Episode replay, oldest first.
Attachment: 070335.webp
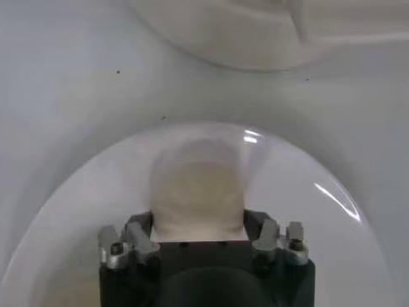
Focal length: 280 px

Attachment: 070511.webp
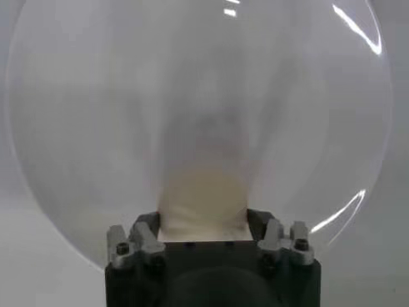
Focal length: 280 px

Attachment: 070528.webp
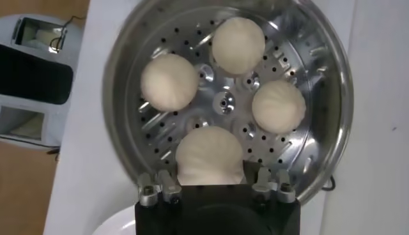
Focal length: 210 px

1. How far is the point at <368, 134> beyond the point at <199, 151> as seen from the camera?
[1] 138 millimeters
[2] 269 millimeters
2
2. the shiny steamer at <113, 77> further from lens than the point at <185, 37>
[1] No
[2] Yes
1
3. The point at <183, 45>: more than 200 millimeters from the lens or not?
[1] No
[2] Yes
2
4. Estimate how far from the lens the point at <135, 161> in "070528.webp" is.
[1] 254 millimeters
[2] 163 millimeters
1
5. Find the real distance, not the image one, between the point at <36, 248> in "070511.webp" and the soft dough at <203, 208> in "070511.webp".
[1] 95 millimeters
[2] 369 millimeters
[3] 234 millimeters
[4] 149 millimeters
4
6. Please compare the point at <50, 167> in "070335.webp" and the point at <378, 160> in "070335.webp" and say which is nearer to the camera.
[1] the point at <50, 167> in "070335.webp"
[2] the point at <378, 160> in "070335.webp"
1
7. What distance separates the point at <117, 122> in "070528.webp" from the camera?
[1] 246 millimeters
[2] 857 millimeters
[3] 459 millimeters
1
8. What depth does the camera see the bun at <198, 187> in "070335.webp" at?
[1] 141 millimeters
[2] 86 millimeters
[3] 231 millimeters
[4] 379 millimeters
3
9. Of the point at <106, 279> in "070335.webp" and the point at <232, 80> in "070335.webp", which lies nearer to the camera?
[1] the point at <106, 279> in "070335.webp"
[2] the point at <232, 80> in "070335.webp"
1
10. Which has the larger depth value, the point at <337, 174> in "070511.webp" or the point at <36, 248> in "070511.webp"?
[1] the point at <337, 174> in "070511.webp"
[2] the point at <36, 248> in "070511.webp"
1
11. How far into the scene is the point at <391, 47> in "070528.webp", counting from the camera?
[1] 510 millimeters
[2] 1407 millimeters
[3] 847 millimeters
1
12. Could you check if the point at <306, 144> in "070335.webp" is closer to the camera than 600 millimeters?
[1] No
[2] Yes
2
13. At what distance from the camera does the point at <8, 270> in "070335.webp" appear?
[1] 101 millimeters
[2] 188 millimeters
2
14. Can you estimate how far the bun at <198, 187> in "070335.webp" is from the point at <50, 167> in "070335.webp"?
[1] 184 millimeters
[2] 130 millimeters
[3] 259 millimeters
2
